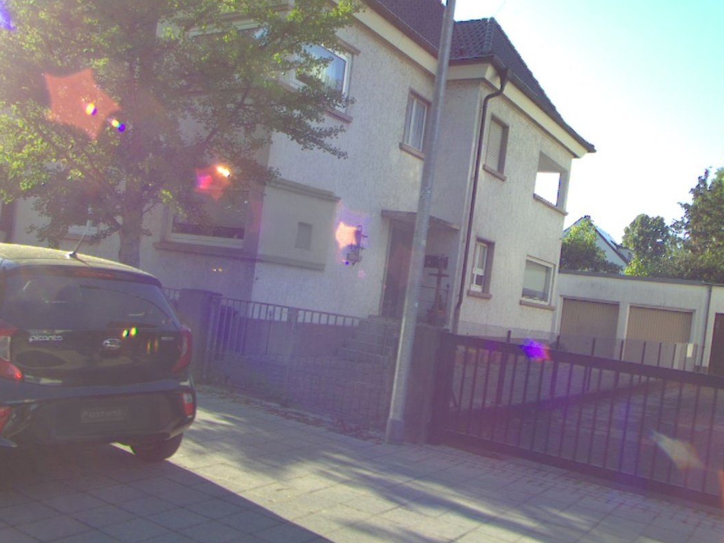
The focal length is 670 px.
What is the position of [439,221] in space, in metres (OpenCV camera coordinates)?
(1.84, -1.11, 15.64)

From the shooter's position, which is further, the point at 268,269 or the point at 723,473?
the point at 268,269

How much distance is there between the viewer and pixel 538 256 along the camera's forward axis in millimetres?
20646

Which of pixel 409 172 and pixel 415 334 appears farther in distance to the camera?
pixel 409 172

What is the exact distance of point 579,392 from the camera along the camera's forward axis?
11803 mm

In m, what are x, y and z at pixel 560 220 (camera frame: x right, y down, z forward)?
(6.63, -1.63, 22.02)

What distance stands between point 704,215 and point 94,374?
31.2 metres

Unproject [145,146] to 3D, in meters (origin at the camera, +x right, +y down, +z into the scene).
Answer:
(-3.32, -1.84, 10.72)

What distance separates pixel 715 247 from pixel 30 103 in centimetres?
2909

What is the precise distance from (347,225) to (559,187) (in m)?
10.5

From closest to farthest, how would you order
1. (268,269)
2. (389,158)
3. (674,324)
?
1. (268,269)
2. (389,158)
3. (674,324)

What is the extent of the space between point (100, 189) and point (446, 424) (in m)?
7.16

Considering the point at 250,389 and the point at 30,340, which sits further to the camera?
the point at 250,389

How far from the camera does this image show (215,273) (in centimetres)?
1310

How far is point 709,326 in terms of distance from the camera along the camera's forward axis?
73.1 feet

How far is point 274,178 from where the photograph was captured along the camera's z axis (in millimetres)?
10500

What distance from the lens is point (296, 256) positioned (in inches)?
534

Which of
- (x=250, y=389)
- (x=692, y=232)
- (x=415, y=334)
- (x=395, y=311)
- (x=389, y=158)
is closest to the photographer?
(x=415, y=334)

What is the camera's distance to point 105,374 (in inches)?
174

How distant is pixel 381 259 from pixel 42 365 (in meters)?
12.0

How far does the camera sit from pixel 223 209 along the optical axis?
13.3 meters

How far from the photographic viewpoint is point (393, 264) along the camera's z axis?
55.2 feet

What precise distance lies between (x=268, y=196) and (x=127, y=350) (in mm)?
8282
